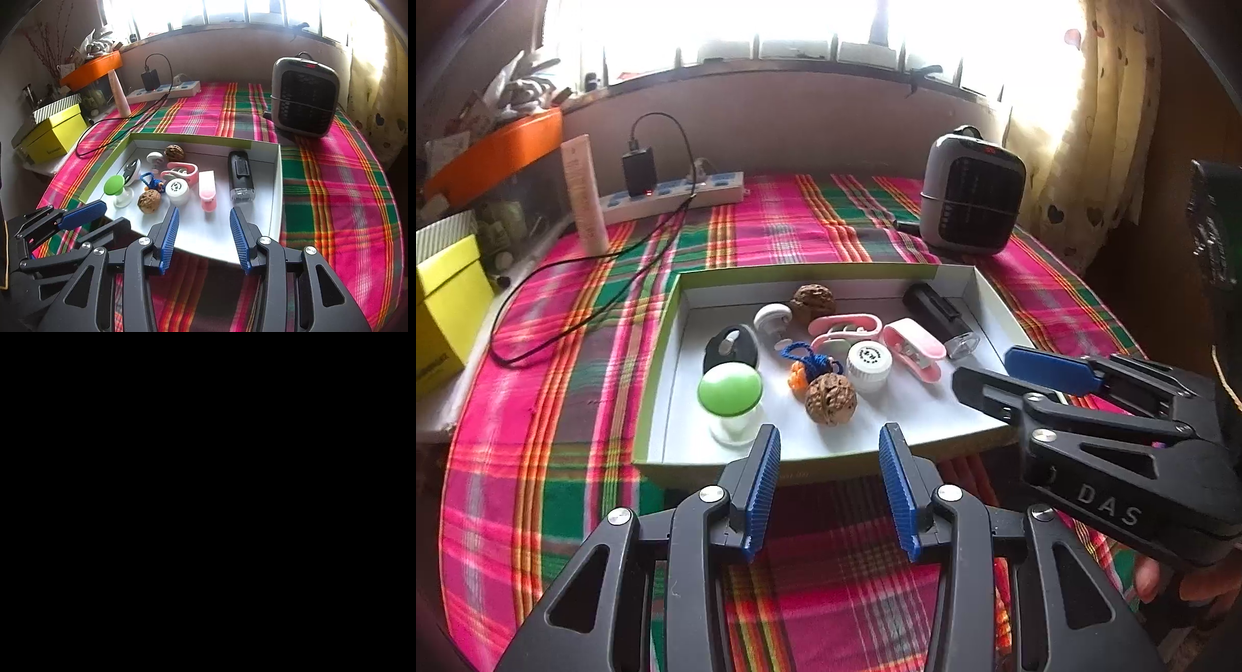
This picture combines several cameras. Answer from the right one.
How much is the width of the white cap at pixel (869, 366)? Roughly is fine.
1 inch wide.
Range to the pink case at pixel (914, 349)? Roughly is fine.
Around 8 inches.
